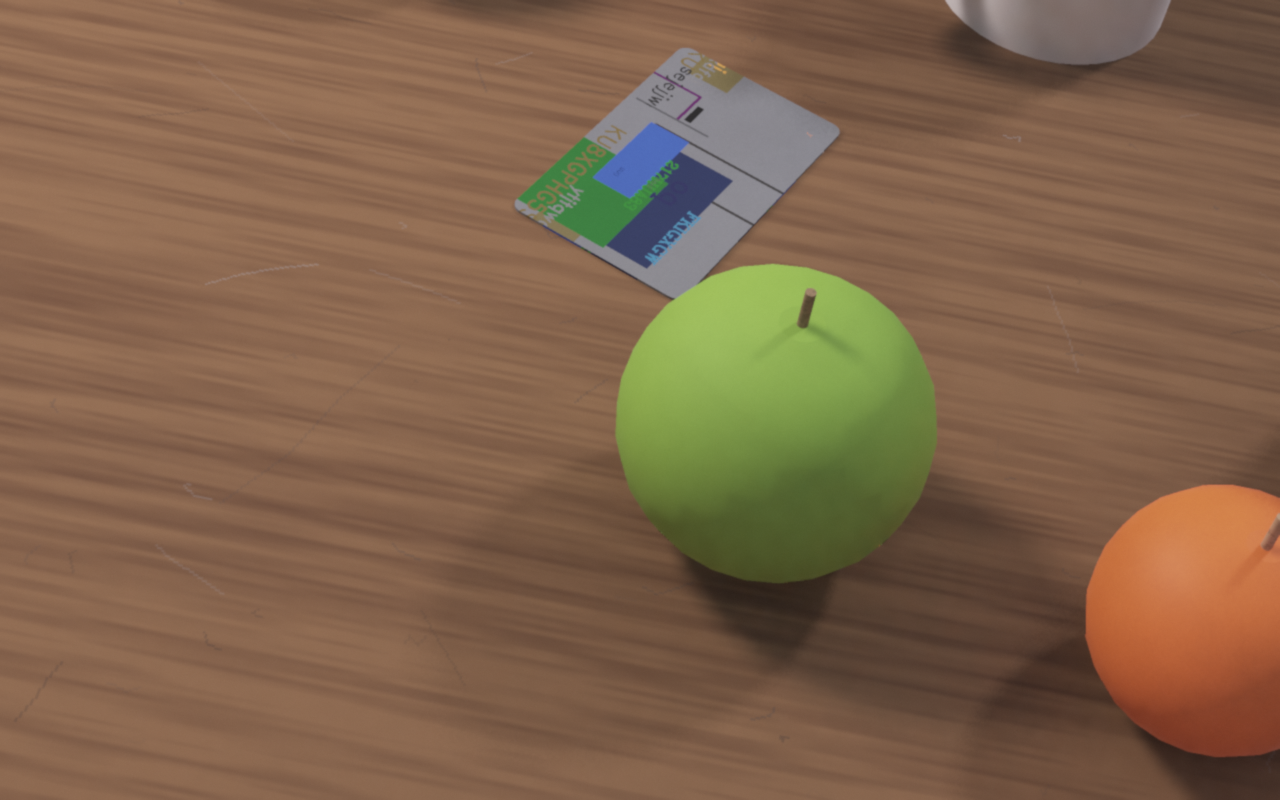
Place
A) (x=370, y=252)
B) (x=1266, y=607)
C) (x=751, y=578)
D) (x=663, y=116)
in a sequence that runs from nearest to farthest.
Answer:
(x=1266, y=607) → (x=751, y=578) → (x=370, y=252) → (x=663, y=116)

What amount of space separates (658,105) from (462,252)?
0.08m

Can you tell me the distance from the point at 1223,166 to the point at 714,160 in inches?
5.86

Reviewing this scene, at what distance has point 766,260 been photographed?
1.894ft

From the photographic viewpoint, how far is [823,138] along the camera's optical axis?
610mm

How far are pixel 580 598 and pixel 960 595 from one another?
3.55 inches

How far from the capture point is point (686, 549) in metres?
0.49

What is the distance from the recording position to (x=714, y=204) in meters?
0.59

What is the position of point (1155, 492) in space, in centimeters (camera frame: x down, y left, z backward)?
(2.3, -12.8, -54.2)

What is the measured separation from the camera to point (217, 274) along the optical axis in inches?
21.65

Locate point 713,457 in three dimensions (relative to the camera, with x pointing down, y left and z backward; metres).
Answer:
(0.012, -0.016, -0.465)

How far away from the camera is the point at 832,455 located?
463mm

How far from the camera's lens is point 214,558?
0.49 m

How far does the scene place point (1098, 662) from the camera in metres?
0.48

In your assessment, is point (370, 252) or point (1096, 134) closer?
point (370, 252)

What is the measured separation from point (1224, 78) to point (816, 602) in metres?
0.24

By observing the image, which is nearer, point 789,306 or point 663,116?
point 789,306
